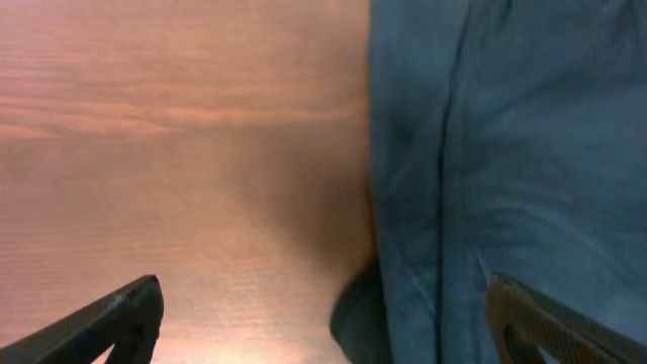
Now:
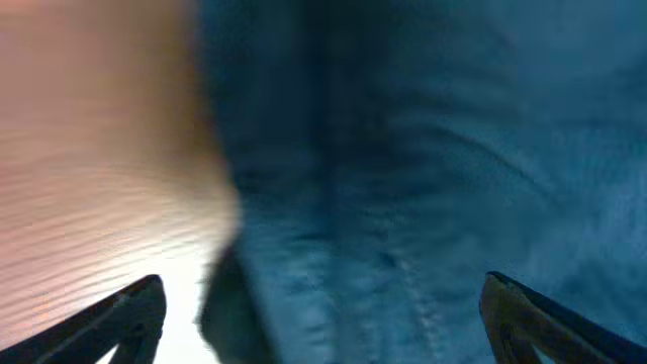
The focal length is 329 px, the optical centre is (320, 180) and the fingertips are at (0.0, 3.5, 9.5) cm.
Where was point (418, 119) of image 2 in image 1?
[504, 202]
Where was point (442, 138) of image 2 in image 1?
[522, 215]
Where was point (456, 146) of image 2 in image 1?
[532, 220]
